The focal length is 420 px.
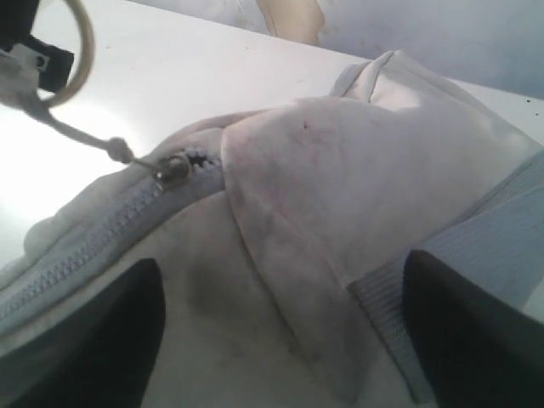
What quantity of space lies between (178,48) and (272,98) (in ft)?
0.675

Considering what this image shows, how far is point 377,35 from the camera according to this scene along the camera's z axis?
1.481 ft

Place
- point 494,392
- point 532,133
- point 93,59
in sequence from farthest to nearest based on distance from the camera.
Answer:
point 93,59 > point 532,133 > point 494,392

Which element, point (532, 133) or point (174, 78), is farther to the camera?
point (174, 78)

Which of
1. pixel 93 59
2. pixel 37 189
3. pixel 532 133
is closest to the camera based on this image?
pixel 532 133

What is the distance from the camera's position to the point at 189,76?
1.637ft

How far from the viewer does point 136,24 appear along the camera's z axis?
2.157ft

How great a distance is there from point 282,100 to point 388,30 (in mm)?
137

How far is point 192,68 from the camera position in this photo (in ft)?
1.673

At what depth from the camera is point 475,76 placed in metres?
0.408

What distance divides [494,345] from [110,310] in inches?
2.94

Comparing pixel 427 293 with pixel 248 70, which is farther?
pixel 248 70

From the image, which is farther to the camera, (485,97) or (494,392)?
(485,97)

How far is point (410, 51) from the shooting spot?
1.439 ft

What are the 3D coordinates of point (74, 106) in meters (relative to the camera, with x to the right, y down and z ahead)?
(-0.252, -0.102, 0.543)

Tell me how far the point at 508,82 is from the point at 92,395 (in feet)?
1.386

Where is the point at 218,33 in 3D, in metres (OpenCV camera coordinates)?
(-0.069, -0.198, 0.549)

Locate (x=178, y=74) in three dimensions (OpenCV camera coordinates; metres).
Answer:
(-0.113, -0.135, 0.512)

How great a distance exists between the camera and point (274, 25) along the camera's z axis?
55.2 centimetres

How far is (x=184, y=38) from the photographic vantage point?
22.44 inches

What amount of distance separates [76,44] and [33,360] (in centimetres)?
71.0

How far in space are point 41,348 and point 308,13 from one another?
1.599 ft

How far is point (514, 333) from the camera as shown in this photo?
0.075 meters
